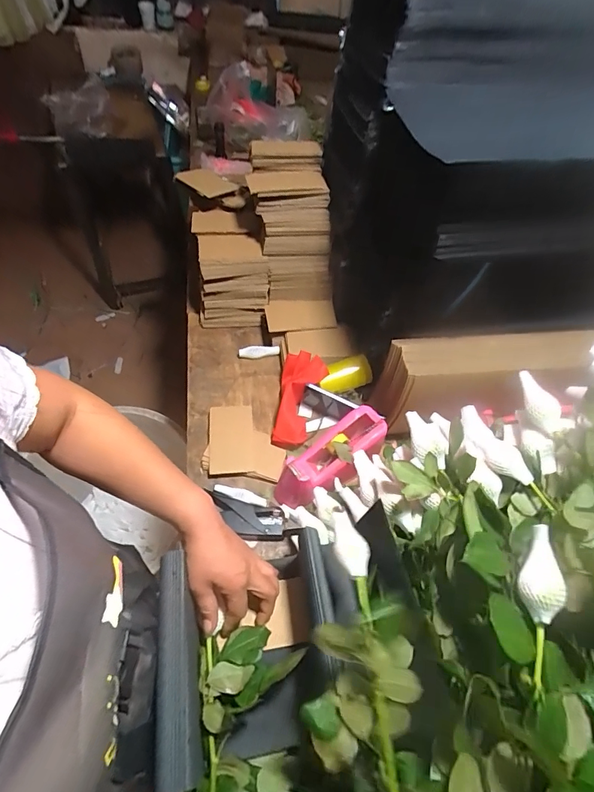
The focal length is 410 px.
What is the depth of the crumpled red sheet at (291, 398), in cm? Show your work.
Edge pixels: (310, 353), (279, 447)
Real size ~ 18.9 cm
Size in pixels = sqrt((310 - 279)**2 + (447 - 353)**2) = 99 px
Distance = focal length * real size / size in pixels = 410 * 18.9 / 99 = 78.3 cm
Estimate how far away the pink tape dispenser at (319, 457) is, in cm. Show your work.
Edge pixels: (277, 503), (383, 417)
Real size ~ 22.4 cm
Size in pixels = sqrt((383 - 277)**2 + (503 - 417)**2) = 136 px
Distance = focal length * real size / size in pixels = 410 * 22.4 / 136 = 67.5 cm
